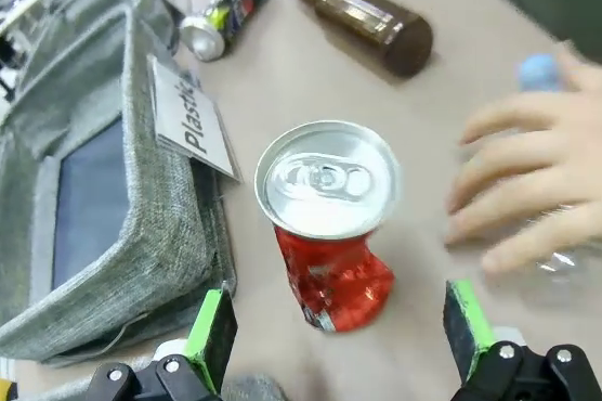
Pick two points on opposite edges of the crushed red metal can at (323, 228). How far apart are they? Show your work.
Actual span ≈ 4.5 cm
Edges: (279, 245), (396, 201)
Span in pixels = √((396 − 279)² + (245 − 201)²) = 125 px
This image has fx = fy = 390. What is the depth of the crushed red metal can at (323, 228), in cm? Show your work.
Depth = focal length × actual span ÷ span in pixels = 390 × 4.5 ÷ 125 = 14.0 cm
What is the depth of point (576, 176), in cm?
16.0
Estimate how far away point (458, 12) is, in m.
0.348
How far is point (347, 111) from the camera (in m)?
0.317
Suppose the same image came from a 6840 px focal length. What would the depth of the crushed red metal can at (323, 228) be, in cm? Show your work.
Depth = focal length × actual span ÷ span in pixels = 6840 × 4.5 ÷ 125 = 246.2 cm
